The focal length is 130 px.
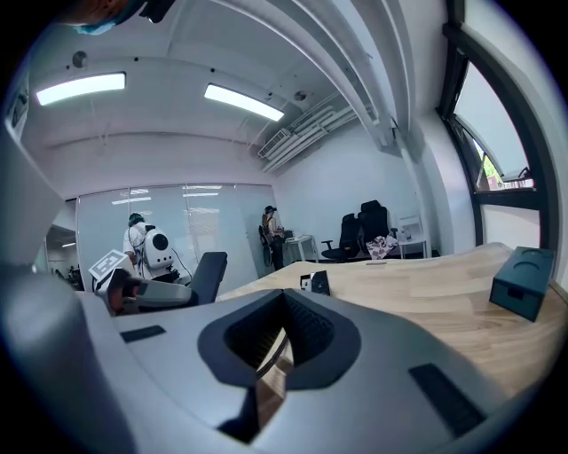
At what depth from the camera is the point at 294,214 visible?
3.560m

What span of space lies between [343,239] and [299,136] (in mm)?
2307

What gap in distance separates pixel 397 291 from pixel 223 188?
333.5cm

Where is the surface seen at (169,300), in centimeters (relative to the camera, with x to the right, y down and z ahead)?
(-13.6, 9.1, 11.8)

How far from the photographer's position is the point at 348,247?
2283mm

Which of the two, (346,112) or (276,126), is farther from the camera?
(276,126)

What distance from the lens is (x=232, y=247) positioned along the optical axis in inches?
112.42

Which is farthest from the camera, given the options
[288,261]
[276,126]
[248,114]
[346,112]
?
[288,261]

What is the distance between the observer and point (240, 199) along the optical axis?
10.458ft

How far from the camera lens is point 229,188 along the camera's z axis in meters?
3.039

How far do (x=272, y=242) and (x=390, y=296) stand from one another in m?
2.476

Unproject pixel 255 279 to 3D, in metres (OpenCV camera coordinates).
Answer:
(-0.701, 1.348, 3.058)

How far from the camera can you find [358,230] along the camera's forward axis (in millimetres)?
2221

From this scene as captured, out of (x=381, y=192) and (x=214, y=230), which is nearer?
(x=381, y=192)

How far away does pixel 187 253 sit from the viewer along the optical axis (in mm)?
2256

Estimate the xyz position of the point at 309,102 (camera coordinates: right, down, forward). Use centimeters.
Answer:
(47.7, -232.2, 202.3)

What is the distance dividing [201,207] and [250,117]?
2.212 meters

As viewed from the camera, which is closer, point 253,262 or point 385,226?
point 385,226

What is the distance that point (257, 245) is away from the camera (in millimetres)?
3264

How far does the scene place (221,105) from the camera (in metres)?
1.939

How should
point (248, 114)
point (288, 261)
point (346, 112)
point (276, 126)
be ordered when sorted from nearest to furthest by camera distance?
point (346, 112), point (248, 114), point (276, 126), point (288, 261)

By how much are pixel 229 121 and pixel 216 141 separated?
2.599ft

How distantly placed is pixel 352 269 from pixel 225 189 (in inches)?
121.52
